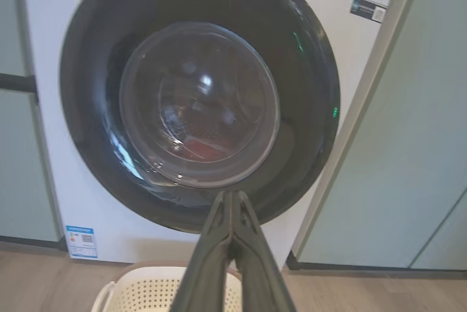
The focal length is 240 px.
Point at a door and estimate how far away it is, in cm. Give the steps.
Location: (314, 98)
Edge pixels: (65, 116), (337, 116)
Span in the image = 337 - 65 = 272 px
True span ≈ 49.5 cm
Depth = focal length · true span / span in the image = 240 · 49.5 / 272 = 43.7 cm
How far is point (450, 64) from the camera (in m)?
0.48
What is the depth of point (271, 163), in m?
0.52
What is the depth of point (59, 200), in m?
0.56
